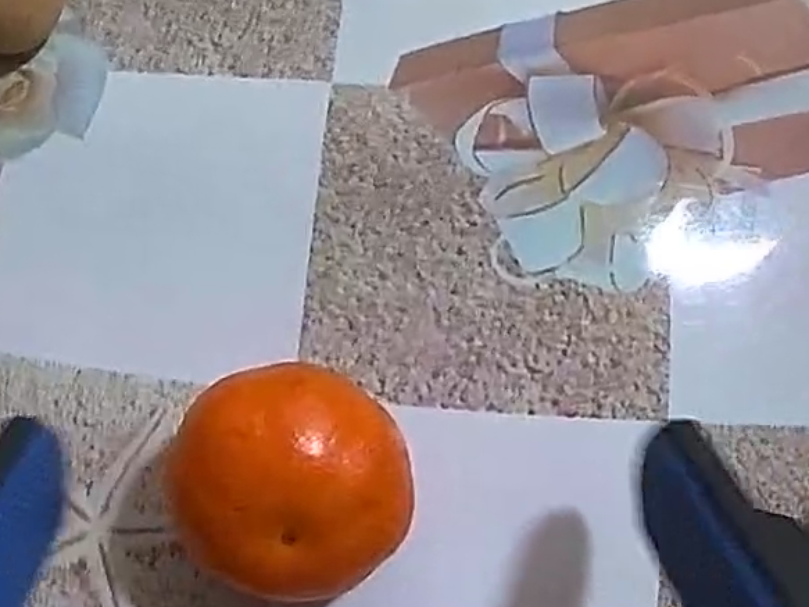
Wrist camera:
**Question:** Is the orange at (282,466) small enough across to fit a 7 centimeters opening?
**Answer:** yes

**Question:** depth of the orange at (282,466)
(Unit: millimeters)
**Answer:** ~111 millimeters

